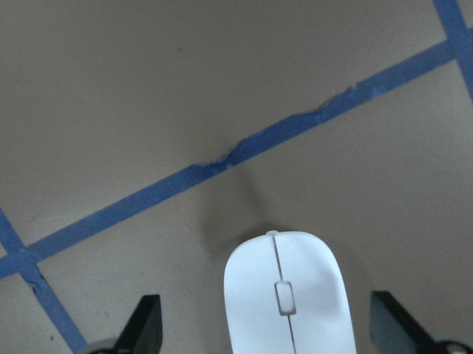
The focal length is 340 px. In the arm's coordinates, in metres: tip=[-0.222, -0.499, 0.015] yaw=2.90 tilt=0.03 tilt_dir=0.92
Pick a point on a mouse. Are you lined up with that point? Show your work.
Mouse: pixel (289, 302)
Where the gripper would land: (264, 302)
Gap right in the picture: about 0.011 m
Gap up in the picture: about 0.002 m
Picture right, in the arm's axes = (cos(yaw), sin(yaw)) = (cos(2.90), sin(2.90)) = (-0.971, 0.239)
Picture up, in the arm's axes = (-sin(yaw), cos(yaw)) = (-0.239, -0.971)
Move = gap right * picture right + gap up * picture up = 0.011 * (-0.971, 0.239) + 0.002 * (-0.239, -0.971) = (-0.011, 0.001) m
Target = tip + move = (-0.222, -0.499) + (-0.011, 0.001) = (-0.233, -0.498) m
Distance to move = sqrt((-0.011)^2 + 0.001^2) = 0.011 m
Lined up (within 0.02 m)? 0.011 < 0.02, so yes
